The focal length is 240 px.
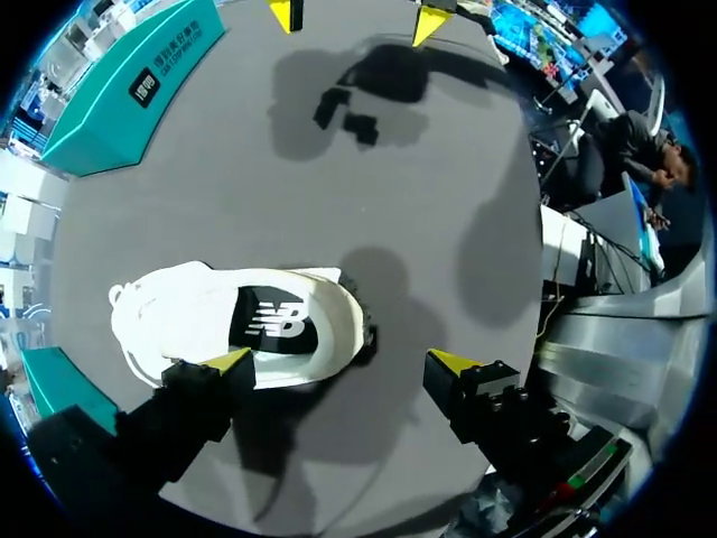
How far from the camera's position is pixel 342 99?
0.25 m

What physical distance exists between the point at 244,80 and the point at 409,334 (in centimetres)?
41.9

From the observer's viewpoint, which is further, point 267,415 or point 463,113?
point 463,113

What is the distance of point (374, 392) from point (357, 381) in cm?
2.3

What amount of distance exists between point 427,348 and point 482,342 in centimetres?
7.2

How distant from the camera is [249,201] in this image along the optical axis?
235 mm

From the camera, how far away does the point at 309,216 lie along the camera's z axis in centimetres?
23.7

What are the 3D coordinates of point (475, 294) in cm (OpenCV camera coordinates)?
(14.0, 2.9, 24.0)

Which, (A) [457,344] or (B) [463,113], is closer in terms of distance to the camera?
(A) [457,344]

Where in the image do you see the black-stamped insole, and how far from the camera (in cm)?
[275, 325], 18.7 cm

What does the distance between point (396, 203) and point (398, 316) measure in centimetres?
11.8

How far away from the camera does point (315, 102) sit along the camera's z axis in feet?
0.82

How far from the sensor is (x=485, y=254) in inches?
9.62

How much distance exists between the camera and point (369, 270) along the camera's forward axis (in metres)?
0.24

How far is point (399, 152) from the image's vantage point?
249mm

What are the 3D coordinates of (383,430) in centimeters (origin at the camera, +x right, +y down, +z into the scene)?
(3.7, 18.4, 22.1)

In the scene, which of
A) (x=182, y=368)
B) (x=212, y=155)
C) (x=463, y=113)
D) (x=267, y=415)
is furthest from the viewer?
(x=463, y=113)

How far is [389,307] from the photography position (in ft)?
0.77
